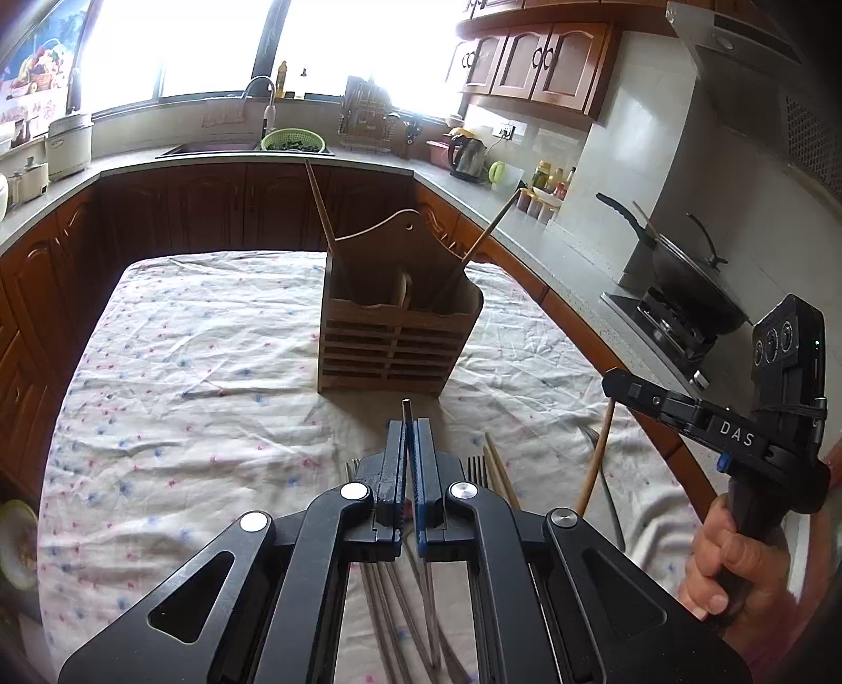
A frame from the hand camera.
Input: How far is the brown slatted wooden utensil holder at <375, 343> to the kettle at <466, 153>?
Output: About 1.431 m
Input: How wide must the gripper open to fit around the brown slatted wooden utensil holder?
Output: About 0.147 m
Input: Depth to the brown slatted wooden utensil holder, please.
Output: About 0.307 m
